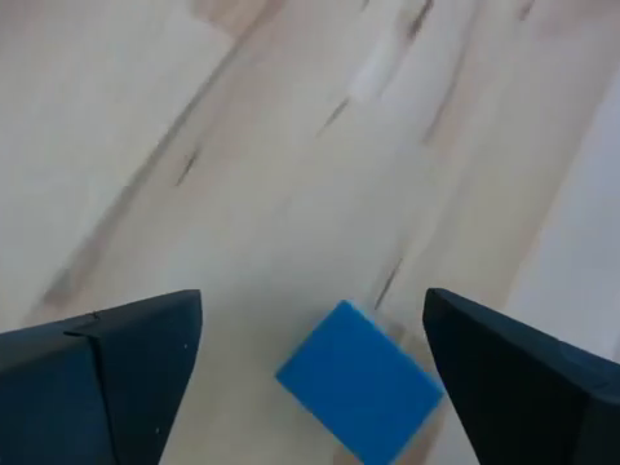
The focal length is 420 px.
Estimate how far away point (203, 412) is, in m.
0.130
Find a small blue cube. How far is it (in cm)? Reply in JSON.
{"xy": [359, 380], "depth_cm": 11.6}
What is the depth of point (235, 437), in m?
0.130
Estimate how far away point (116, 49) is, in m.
0.148
